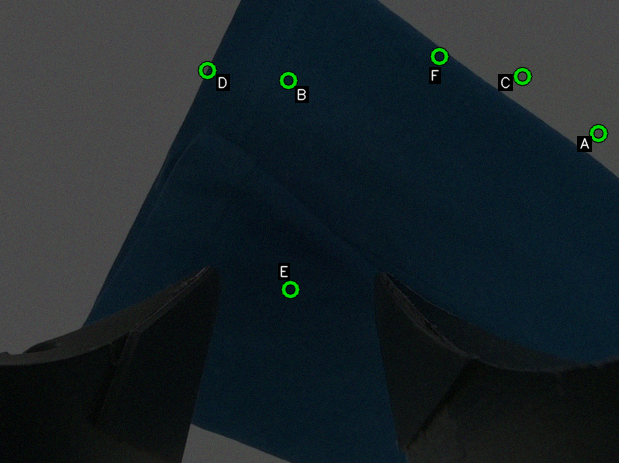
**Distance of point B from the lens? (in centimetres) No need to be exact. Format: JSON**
{"answer_cm": 16}

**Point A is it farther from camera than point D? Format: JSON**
{"answer": true}

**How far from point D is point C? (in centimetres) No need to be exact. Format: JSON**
{"answer_cm": 15}

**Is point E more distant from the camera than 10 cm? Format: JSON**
{"answer": true}

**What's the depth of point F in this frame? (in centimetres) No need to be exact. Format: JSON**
{"answer_cm": 17}

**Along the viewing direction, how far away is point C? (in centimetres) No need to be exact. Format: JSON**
{"answer_cm": 18}

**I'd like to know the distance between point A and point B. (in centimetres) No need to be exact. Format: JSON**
{"answer_cm": 16}

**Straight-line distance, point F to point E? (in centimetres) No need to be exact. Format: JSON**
{"answer_cm": 13}

